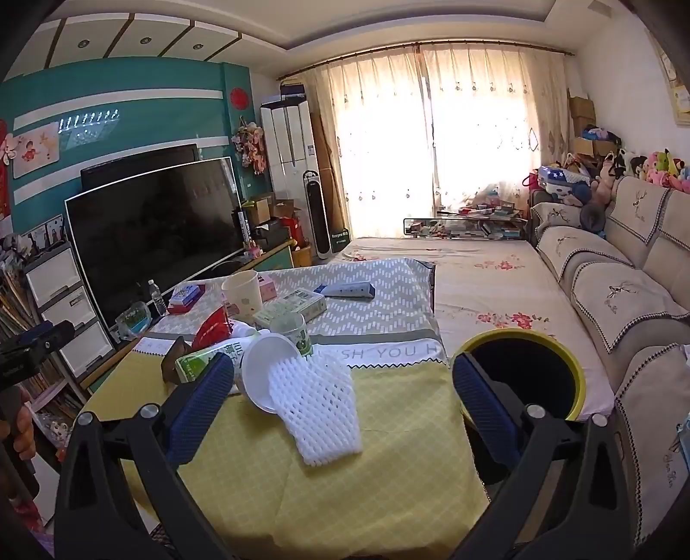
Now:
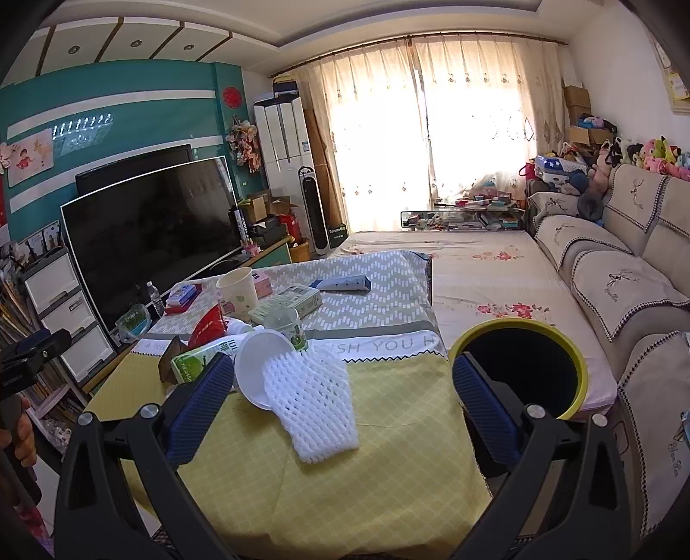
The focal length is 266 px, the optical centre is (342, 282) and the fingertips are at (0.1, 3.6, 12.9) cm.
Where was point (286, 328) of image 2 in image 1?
[292, 333]
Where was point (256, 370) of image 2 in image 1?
[262, 374]
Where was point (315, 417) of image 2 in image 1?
[319, 421]
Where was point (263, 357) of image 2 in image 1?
[269, 361]
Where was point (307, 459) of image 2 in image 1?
[311, 462]
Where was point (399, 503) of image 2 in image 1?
[400, 506]
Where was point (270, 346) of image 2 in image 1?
[276, 350]
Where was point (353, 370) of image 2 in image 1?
[357, 376]
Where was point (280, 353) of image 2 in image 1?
[286, 357]
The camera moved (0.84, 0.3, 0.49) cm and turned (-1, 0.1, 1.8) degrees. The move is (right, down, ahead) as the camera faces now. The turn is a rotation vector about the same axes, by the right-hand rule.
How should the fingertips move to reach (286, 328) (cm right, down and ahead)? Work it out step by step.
Match in image 1: (292, 333)
Lens distortion: small
Corrected for the turn = (292, 333) rotated by (1, -0.1, -1.8) degrees = (293, 330)
Disparity in x = 293 - 286 = 7 px, too small to triangulate
Estimated depth: about 32.0 cm
Right of the camera: about -6.9 cm
Down from the camera: about 5.7 cm
Offset = (right, down, depth) - fingertips = (-6.9, 5.7, 32.0) - (0.1, 3.6, 12.9) = (-7.0, 2.1, 19.1) cm
Between the fingers? no
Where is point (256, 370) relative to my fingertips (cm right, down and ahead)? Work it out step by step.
Match in image 1: (262, 374)
Lens distortion: small
Corrected for the turn = (262, 374) rotated by (1, -0.1, -1.8) degrees = (265, 371)
Disparity in x = 265 - 256 = 9 px, too small to triangulate
Estimated depth: about 28.4 cm
Right of the camera: about -9.9 cm
Down from the camera: about 10.2 cm
Offset = (right, down, depth) - fingertips = (-9.9, 10.2, 28.4) - (0.1, 3.6, 12.9) = (-10.0, 6.6, 15.5) cm
Between the fingers? no
